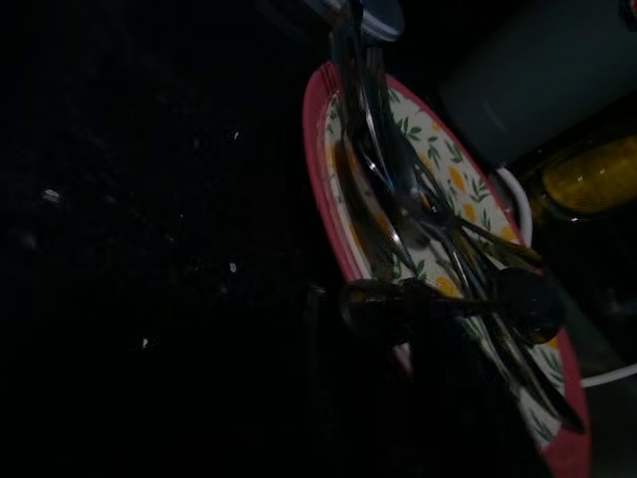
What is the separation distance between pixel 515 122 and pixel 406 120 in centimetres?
17.7

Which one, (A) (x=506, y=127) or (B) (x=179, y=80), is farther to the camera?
(A) (x=506, y=127)

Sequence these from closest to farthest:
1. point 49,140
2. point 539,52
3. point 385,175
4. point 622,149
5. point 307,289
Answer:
1. point 49,140
2. point 307,289
3. point 385,175
4. point 539,52
5. point 622,149

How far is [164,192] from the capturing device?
0.386 ft

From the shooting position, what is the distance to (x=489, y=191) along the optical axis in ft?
0.97

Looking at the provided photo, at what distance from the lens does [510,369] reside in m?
0.18

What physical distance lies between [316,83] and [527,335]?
15.6cm

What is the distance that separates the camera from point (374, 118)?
16.5cm

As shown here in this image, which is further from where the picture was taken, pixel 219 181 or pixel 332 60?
pixel 332 60

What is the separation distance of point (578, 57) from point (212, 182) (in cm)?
34.0

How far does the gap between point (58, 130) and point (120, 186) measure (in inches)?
0.77

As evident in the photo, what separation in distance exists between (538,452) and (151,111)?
0.13m

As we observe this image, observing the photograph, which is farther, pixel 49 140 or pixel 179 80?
pixel 179 80

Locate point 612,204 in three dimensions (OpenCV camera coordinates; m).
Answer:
(0.330, -0.039, 0.457)

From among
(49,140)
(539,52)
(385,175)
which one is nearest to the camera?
(49,140)

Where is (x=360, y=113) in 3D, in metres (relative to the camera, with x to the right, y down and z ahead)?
(0.015, -0.052, 0.165)

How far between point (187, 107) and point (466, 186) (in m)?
0.21

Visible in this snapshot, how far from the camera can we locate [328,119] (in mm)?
166

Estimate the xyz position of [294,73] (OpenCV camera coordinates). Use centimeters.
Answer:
(-1.5, -8.5, 20.5)

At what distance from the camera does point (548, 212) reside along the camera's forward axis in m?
0.48

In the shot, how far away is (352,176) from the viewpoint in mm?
160

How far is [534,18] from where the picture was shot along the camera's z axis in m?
0.34

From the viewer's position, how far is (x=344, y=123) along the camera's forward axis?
169mm
